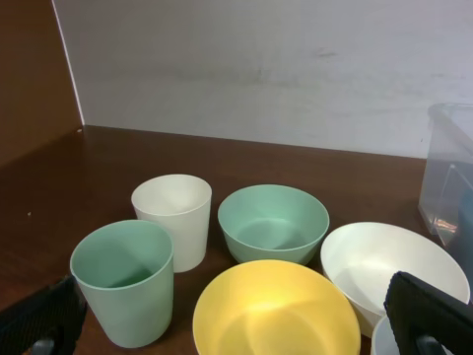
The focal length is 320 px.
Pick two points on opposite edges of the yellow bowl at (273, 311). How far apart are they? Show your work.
Actual size ~ 11.9 cm
Edge pixels: (195, 307), (351, 307)
Size in pixels = 351 - 195 = 156 px
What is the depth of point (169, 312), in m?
0.270
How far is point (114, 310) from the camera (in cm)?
22.7
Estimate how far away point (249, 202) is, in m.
0.400
